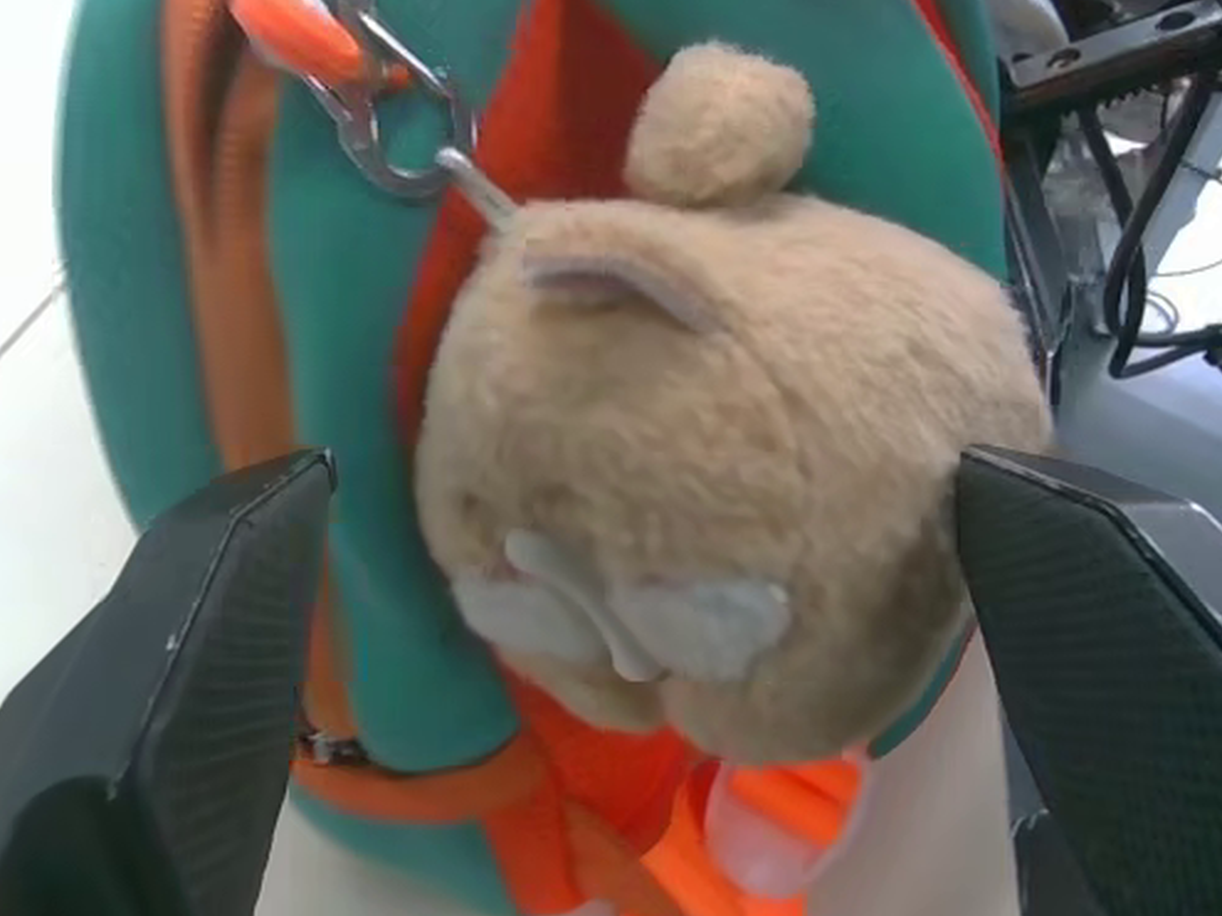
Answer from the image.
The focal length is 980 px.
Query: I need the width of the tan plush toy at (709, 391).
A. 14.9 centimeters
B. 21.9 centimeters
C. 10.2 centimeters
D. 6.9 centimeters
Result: D.
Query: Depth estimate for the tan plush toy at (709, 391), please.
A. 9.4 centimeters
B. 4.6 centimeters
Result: A.
